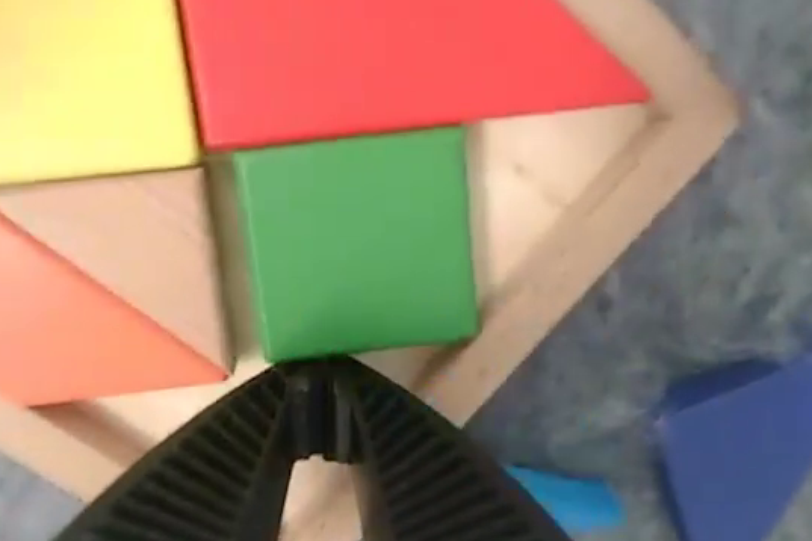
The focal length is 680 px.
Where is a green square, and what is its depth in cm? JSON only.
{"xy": [353, 236], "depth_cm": 10.9}
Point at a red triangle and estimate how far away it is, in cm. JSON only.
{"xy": [363, 3], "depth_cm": 10.0}
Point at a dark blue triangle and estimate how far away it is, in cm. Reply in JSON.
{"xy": [762, 457], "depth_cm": 12.6}
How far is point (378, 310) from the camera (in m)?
0.113
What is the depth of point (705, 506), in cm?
12.8
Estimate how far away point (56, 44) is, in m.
0.099
